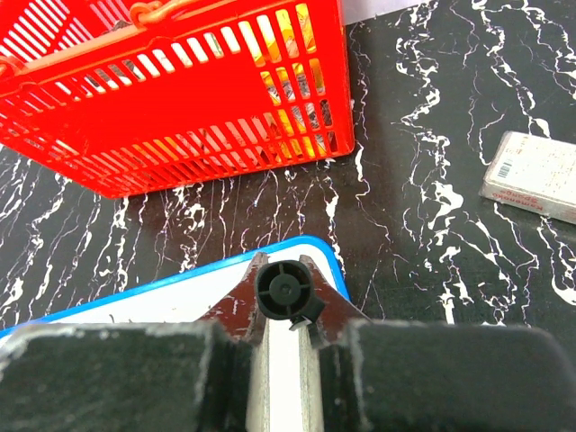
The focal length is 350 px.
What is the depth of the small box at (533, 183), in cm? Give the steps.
Actual span ≈ 7.1 cm
Edges: (527, 209), (546, 138)
Span in the image = √((546 - 527)² + (209 - 138)²) = 73 px
Depth = focal length × actual span / span in the image = 350 × 7.1 / 73 = 34.0 cm
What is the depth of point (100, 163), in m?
0.44
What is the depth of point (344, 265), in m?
0.37
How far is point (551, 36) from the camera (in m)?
0.43
